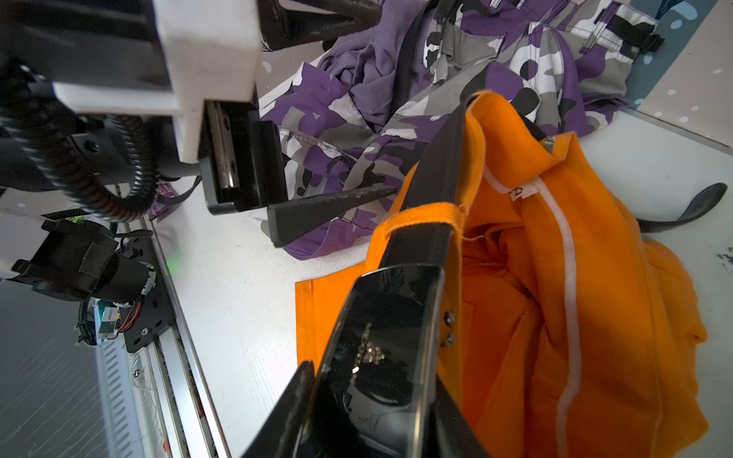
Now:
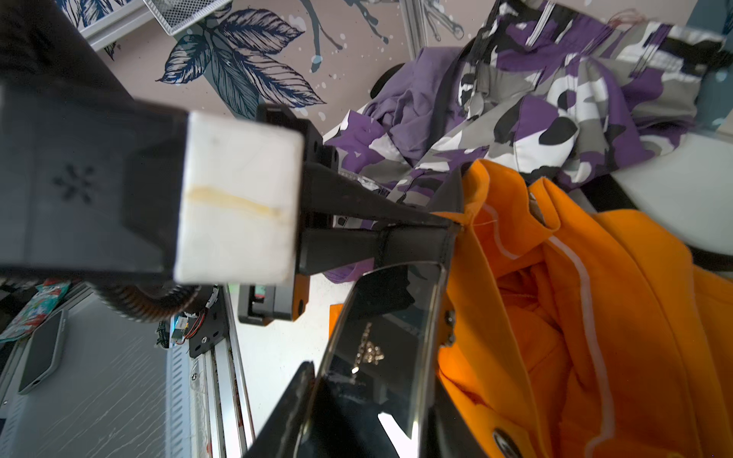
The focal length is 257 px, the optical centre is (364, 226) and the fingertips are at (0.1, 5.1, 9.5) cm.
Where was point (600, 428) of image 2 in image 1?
[567, 379]
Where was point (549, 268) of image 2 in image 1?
[528, 232]
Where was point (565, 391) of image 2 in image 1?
[537, 347]
